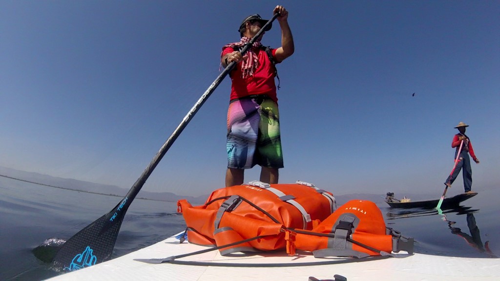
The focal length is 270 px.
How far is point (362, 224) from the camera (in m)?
1.159
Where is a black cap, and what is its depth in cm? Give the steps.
Location: (255, 19)
Edge pixels: (242, 22), (272, 22)
Size in pixels = 272 - 242 = 30 px
True size ≈ 25.3 cm
Distance from the camera = focal length × true size / size in pixels = 270 × 25.3 / 30 = 227.7 cm
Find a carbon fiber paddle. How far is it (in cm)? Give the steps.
Location: (111, 223)
Edge pixels: (69, 269), (273, 15)
Size in pixels = √((273 - 69)² + (269 - 15)²) = 326 px
True size ≈ 175.3 cm
Distance from the camera = focal length × true size / size in pixels = 270 × 175.3 / 326 = 145.2 cm
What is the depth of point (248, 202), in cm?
128.0
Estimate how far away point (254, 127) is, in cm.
195.9
